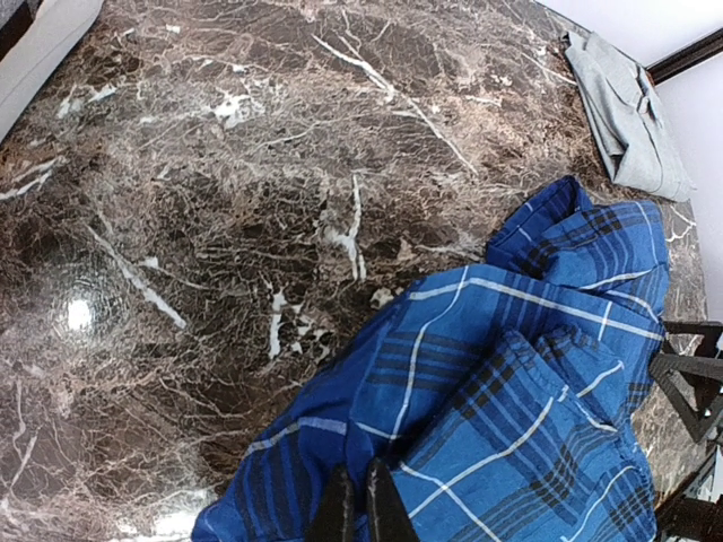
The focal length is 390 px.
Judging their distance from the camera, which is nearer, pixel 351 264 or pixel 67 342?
pixel 67 342

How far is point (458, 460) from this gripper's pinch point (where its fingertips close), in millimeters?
128

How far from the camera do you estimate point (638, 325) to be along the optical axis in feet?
0.698

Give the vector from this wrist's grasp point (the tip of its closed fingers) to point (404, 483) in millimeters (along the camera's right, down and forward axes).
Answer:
(27, 61, 97)

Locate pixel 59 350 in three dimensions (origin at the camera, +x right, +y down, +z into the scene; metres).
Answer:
(-0.167, 0.045, 0.175)

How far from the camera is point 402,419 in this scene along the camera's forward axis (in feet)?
0.664

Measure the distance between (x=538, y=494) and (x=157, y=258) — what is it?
0.894 ft

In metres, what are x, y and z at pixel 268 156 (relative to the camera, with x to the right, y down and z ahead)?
(-0.053, -0.074, 0.236)

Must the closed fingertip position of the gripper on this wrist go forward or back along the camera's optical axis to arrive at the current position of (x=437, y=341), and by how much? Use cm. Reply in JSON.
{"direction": "forward", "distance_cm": 11.8}

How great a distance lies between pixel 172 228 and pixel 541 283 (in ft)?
0.728

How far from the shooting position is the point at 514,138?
0.317m

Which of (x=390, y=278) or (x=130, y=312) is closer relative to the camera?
(x=130, y=312)

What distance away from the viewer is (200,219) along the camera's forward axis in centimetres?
21.6

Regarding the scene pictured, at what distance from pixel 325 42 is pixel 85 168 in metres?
0.197

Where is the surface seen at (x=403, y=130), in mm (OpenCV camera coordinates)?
(39, -106, 275)

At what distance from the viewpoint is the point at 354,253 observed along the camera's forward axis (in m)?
0.246

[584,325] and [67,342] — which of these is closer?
[67,342]

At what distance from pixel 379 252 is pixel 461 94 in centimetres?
16.8

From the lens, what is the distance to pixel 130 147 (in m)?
0.205

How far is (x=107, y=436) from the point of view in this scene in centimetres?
17.8

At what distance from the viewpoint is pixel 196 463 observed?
0.634 feet

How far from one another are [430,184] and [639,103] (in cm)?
37.1

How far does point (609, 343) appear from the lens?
21.1 cm

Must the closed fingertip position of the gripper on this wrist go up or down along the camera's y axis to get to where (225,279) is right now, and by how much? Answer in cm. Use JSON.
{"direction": "up", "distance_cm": 5.0}

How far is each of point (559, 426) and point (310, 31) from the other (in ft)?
1.079
